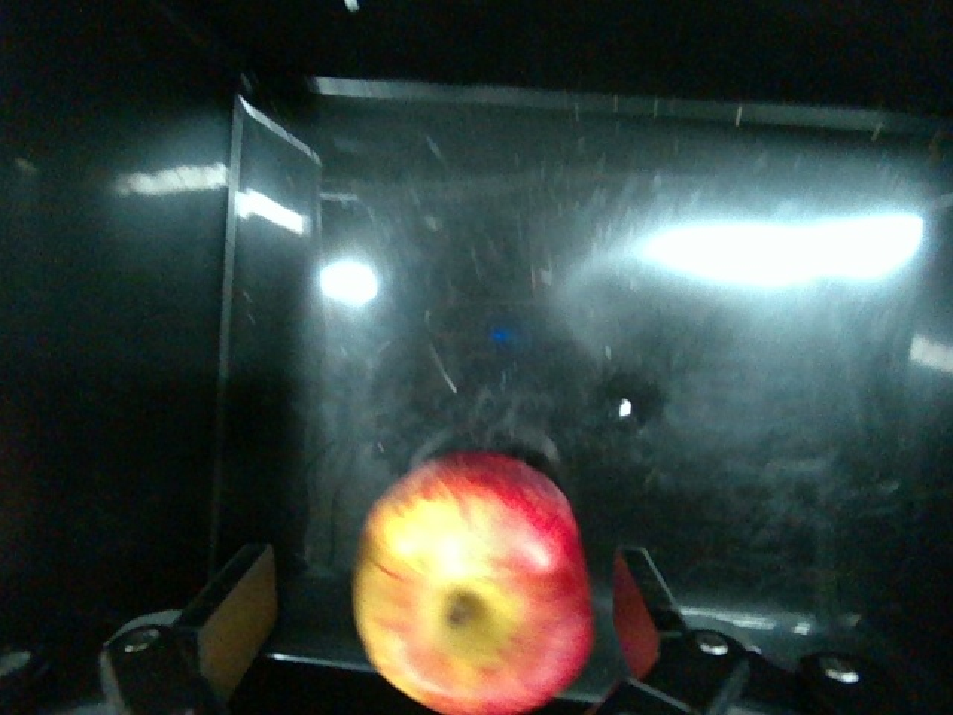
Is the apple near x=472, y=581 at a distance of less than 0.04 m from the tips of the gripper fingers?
yes
